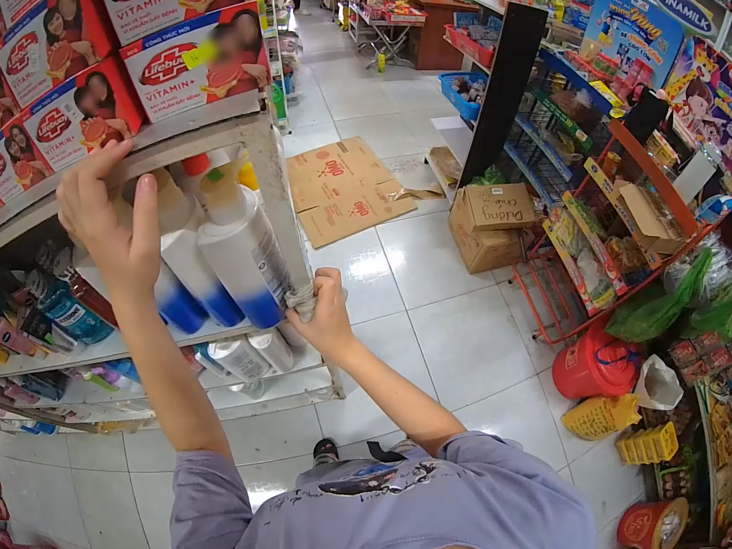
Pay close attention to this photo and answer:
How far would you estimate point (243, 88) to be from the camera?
0.171 meters

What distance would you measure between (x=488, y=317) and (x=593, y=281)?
1.801 ft

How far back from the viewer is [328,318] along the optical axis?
1.202ft

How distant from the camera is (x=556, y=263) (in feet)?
4.888

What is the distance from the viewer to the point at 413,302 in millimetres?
1458

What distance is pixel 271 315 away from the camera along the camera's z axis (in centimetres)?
39.7

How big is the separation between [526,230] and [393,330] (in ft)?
2.523

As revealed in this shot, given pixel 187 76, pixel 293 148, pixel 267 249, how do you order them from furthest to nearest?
pixel 293 148 → pixel 267 249 → pixel 187 76

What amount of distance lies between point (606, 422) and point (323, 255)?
152.0 centimetres

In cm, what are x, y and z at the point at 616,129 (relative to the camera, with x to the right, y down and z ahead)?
(79.4, -45.3, 70.7)

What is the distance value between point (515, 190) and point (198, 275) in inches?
54.70

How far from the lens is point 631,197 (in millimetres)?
672

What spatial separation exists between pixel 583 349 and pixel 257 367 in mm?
1183

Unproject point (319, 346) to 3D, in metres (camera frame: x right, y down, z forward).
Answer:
(-0.055, 0.085, 0.372)

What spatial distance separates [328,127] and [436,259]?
1.218 metres

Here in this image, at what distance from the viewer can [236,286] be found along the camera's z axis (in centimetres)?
33.0

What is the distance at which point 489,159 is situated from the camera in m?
1.431

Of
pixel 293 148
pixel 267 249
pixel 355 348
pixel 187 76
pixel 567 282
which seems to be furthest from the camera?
pixel 293 148

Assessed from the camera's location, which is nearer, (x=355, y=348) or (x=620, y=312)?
(x=355, y=348)

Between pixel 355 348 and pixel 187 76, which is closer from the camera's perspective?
pixel 187 76

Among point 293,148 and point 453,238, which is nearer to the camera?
point 453,238

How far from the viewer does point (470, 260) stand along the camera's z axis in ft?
4.875

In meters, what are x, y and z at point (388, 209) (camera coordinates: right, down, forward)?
(0.123, -0.346, 1.704)
